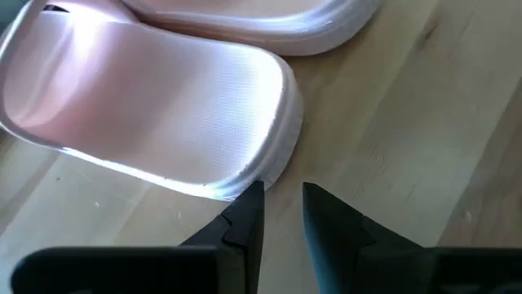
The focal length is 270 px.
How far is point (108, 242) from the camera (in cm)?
15.0
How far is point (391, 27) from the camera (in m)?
0.136
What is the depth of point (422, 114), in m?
0.116
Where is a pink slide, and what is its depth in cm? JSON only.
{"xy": [171, 106], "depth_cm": 13.4}
